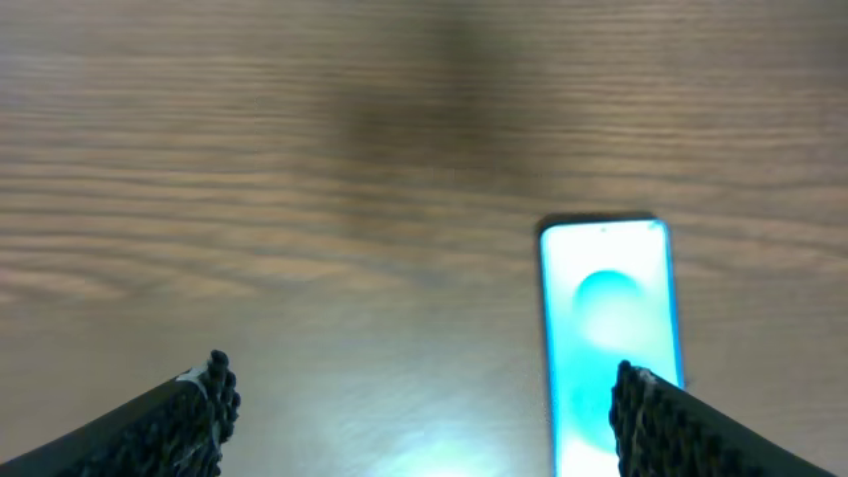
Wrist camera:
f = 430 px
Query: In the direction the gripper is pointing, how far off is the phone at (604, 251)? Tell me briefly.
Result: The axial distance from the jaws to the phone at (604, 251) is 145 millimeters.
Query: Gripper pointing at the phone at (604, 251) with under 50 millimeters of offset from its axis? (Y/N)
Result: N
